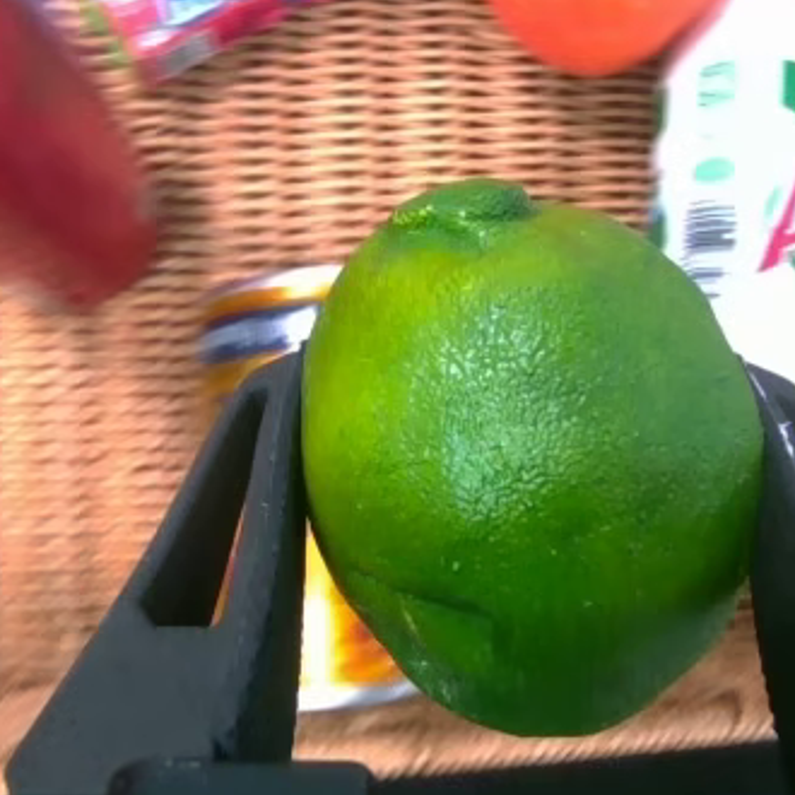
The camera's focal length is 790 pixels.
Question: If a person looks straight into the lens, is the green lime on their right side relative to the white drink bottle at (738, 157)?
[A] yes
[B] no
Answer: [A]

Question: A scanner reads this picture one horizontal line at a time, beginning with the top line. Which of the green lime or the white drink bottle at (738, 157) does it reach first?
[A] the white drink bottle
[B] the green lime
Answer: [A]

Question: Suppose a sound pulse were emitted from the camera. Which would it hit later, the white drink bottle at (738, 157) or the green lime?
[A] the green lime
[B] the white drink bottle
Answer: [B]

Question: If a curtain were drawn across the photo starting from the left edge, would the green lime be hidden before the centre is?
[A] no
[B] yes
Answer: [A]

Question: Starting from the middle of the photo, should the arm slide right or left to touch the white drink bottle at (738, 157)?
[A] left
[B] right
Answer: [B]

